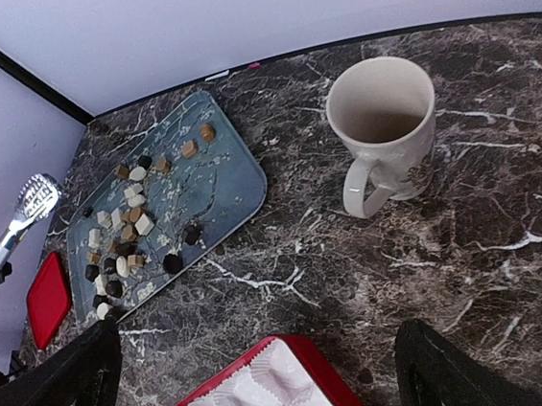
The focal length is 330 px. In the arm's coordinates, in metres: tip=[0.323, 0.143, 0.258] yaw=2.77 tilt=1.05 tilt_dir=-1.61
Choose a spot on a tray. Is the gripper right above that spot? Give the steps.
Tray: at (213, 190)
Going straight down, the gripper lands at: (383, 336)
Offset right in the image ≈ -0.218 m
Offset up in the image ≈ 0.220 m
Image right, in the arm's axes = (cos(yaw), sin(yaw)) = (cos(2.77), sin(2.77)) = (-0.932, 0.363)
Image up, in the arm's axes = (-sin(yaw), cos(yaw)) = (-0.363, -0.932)
Move = offset right × image right + offset up × image up = -0.218 × (-0.932, 0.363) + 0.220 × (-0.363, -0.932) = (0.123, -0.284) m
Goal = tip + move = (0.323, 0.143) + (0.123, -0.284) = (0.446, -0.141) m
Distance to move = √(0.123² + (-0.284)²) = 0.309 m
Lined up (within 0.02 m)? 0.309 ≥ 0.02, so no
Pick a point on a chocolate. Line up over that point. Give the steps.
Chocolate: at (173, 262)
Going straight down, the gripper lands at: (383, 336)
Offset right in the image ≈ -0.274 m
Offset up in the image ≈ 0.112 m
Image right, in the arm's axes = (cos(yaw), sin(yaw)) = (cos(2.77), sin(2.77)) = (-0.932, 0.363)
Image up, in the arm's axes = (-sin(yaw), cos(yaw)) = (-0.363, -0.932)
Move = offset right × image right + offset up × image up = -0.274 × (-0.932, 0.363) + 0.112 × (-0.363, -0.932) = (0.215, -0.204) m
Goal = tip + move = (0.323, 0.143) + (0.215, -0.204) = (0.538, -0.061) m
Distance to move = √(0.215² + (-0.204)²) = 0.296 m
Lined up to begin with (within 0.02 m)? 0.296 ≥ 0.02, so no
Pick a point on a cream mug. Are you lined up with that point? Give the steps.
Cream mug: at (379, 106)
Going straight down, the gripper lands at: (383, 336)
Offset right in the image ≈ 0.043 m
Offset up in the image ≈ 0.204 m
Image right, in the arm's axes = (cos(yaw), sin(yaw)) = (cos(2.77), sin(2.77)) = (-0.932, 0.363)
Image up, in the arm's axes = (-sin(yaw), cos(yaw)) = (-0.363, -0.932)
Move = offset right × image right + offset up × image up = 0.043 × (-0.932, 0.363) + 0.204 × (-0.363, -0.932) = (-0.114, -0.175) m
Goal = tip + move = (0.323, 0.143) + (-0.114, -0.175) = (0.209, -0.032) m
Distance to move = √((-0.114)² + (-0.175)²) = 0.209 m
Lined up (within 0.02 m)? 0.209 ≥ 0.02, so no
